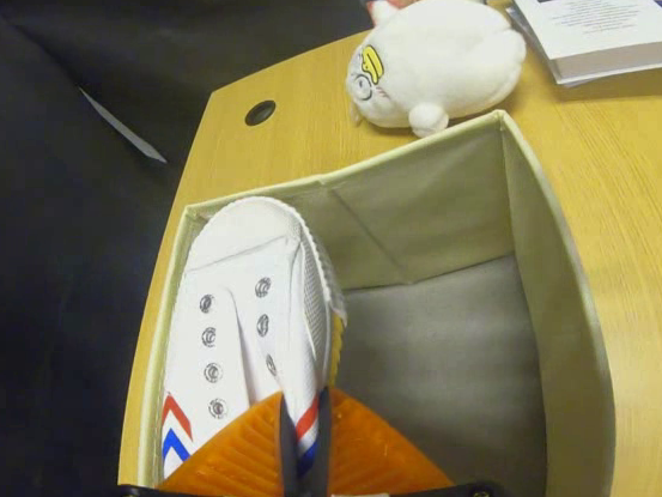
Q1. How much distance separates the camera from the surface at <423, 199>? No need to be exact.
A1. about 211 mm

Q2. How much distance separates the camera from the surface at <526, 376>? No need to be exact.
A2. about 249 mm

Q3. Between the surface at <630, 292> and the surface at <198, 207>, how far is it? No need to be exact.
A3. about 325 mm

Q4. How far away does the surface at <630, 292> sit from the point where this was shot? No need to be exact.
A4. about 242 mm

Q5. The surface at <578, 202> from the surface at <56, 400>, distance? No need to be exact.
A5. about 892 mm

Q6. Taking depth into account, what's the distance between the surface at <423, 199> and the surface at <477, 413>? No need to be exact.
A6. about 188 mm

